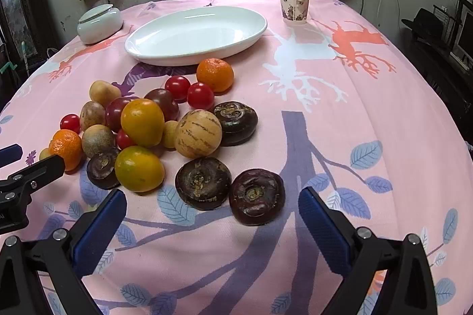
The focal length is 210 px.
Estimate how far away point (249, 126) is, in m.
0.183
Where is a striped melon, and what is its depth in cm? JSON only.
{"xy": [198, 133], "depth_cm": 15.4}
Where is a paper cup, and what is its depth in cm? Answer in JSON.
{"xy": [294, 1], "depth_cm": 32.5}
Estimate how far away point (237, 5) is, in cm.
45.8
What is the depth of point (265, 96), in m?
0.231
